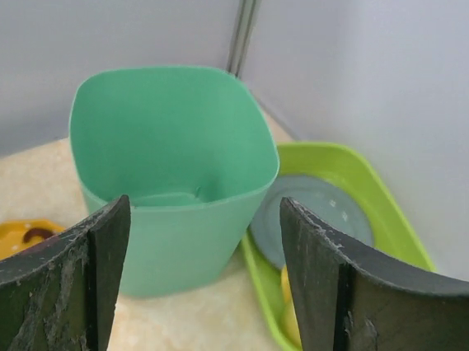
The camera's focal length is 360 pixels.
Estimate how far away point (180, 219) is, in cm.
33.4
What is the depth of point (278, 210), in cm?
63.5
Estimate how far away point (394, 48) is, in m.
0.57
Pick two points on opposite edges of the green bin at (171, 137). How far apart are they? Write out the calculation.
Physical size ≈ 21.1 cm
Edge pixels: (84, 197), (275, 145)
Apparent size = sqrt((275 - 84)^2 + (197 - 145)^2) = 198 px
